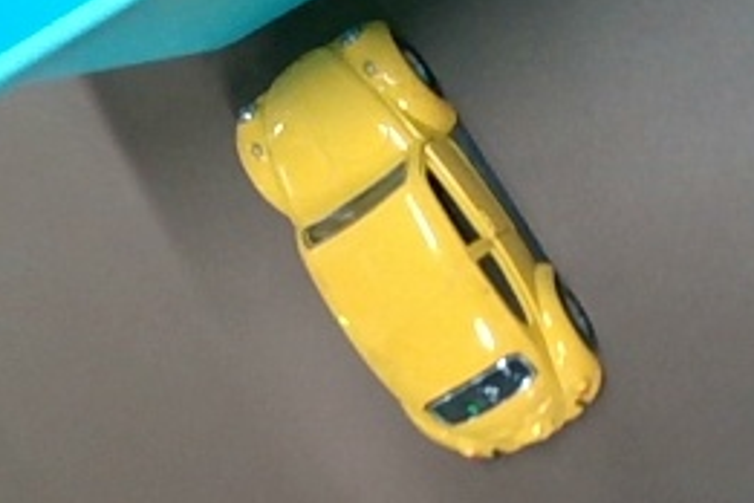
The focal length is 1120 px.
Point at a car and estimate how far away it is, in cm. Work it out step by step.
Position in the image: (417, 270)
Opposite edges: (295, 61), (540, 440)
Apparent span = √((540 - 295)² + (440 - 61)²) = 451 px
Actual span ≈ 10.5 cm
Depth = focal length · actual span / apparent span = 1120 · 10.5 / 451 = 26.1 cm
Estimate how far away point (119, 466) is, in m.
0.31
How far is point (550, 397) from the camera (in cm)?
26.1
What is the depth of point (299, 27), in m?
0.27
